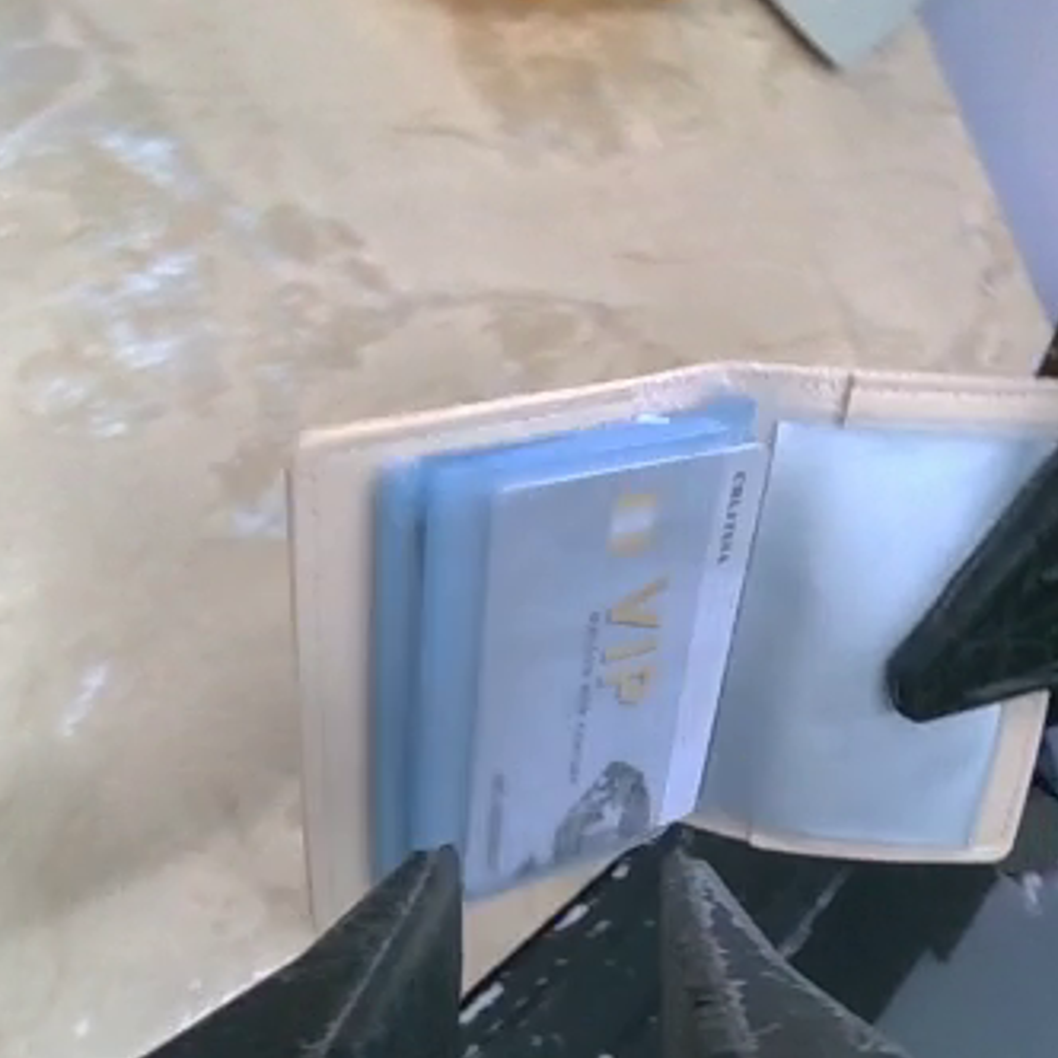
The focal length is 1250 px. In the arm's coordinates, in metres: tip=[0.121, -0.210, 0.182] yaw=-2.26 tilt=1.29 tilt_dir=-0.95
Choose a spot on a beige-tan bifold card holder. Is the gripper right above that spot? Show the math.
Beige-tan bifold card holder: at (600, 613)
Where the gripper would land: (40, 979)
Error right in the image ~ 0.038 m
Error up in the image ~ 0.055 m
Image right, in the arm's axes = (cos(yaw), sin(yaw)) = (cos(-2.26), sin(-2.26)) = (-0.636, -0.772)
Image up, in the arm's axes = (-sin(yaw), cos(yaw)) = (0.772, -0.636)
Move = error right * image right + error up * image up = 0.038 * (-0.636, -0.772) + 0.055 * (0.772, -0.636) = (0.018, -0.064) m
Goal = tip + move = (0.121, -0.210) + (0.018, -0.064) = (0.139, -0.274) m
Distance to move = sqrt(0.018**2 + (-0.064)**2) = 0.066 m
Lined up (within 0.02 m)? 0.066 >= 0.02, so no
